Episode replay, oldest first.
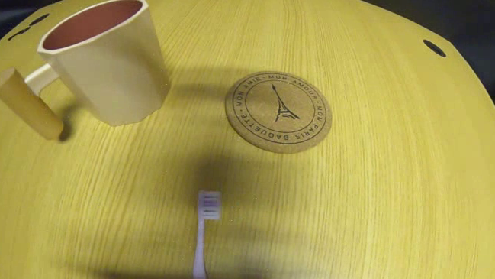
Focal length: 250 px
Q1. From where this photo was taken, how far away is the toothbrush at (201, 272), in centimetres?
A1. about 13.5 cm

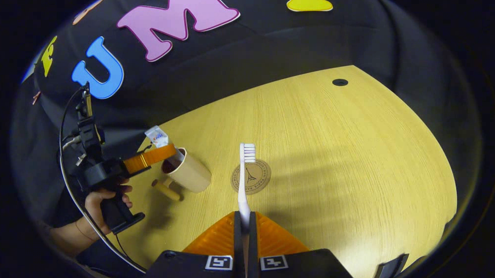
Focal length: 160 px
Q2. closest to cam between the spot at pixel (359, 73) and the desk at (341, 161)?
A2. the desk at (341, 161)

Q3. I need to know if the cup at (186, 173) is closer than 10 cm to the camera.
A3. no

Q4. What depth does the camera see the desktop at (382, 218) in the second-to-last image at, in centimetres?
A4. about 16.3 cm

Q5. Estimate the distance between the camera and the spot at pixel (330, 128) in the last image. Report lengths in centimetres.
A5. about 31.4 cm

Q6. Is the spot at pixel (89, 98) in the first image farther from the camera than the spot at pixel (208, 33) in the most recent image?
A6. no

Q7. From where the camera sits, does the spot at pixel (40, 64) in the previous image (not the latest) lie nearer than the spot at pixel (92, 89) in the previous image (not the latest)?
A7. no

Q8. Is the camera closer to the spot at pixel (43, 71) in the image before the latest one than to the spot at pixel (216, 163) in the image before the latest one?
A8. yes

